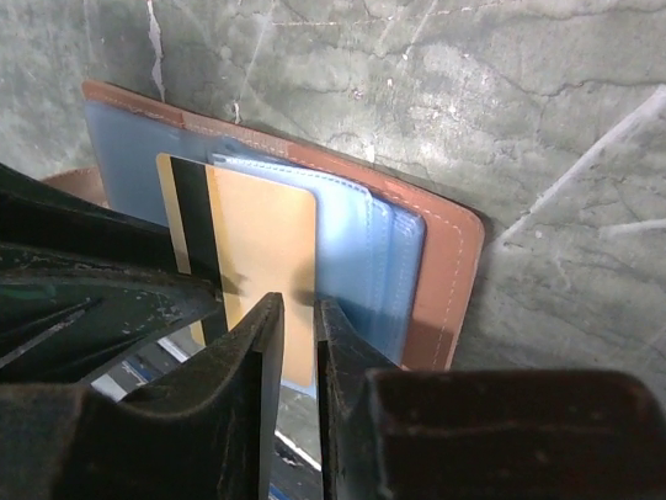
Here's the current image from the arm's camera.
Quick sanity check: point x=22, y=16 more than 30 centimetres out from the camera? (Y/N) N
At what distance from the camera does point x=484, y=360 appear? 13.0 centimetres
Estimate the real-world distance between point x=158, y=96 and point x=431, y=356. 12.4 centimetres
how far away is point x=431, y=356 from the camera in this shot 13.8 centimetres
When you look at this photo, can you tell me which of the two, point x=143, y=381 or point x=126, y=64, is positioned farther away from the camera that took it? point x=143, y=381
closest to cam between point x=80, y=288 and point x=158, y=96? point x=80, y=288
